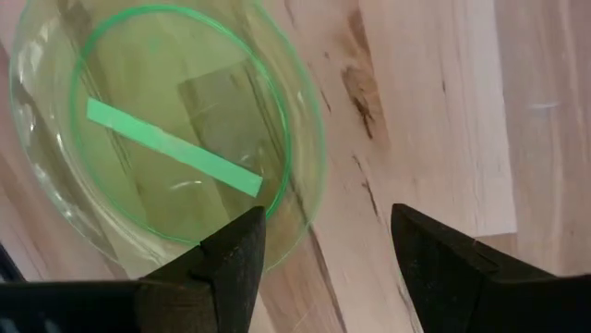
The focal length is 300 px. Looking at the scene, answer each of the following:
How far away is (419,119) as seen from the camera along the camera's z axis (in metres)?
0.12

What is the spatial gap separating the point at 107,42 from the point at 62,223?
124 mm

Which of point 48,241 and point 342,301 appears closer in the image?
point 342,301

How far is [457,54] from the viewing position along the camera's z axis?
0.371 feet

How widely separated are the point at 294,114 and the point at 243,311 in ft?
0.27

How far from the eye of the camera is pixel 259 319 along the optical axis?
0.603 ft

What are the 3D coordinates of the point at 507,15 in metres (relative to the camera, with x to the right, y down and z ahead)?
(0.073, -0.054, 0.106)

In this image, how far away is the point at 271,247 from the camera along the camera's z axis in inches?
6.39

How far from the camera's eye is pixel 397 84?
0.12 metres

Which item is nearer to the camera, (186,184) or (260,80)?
(260,80)

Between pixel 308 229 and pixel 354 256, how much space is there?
2.7 cm

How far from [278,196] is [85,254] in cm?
14.7

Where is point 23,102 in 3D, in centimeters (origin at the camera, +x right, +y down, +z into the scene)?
(-15.2, -3.6, 16.3)

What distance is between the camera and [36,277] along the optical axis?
21.5 cm

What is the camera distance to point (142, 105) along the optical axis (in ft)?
0.49

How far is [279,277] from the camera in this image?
0.17m

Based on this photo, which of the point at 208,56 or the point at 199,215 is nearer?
the point at 208,56

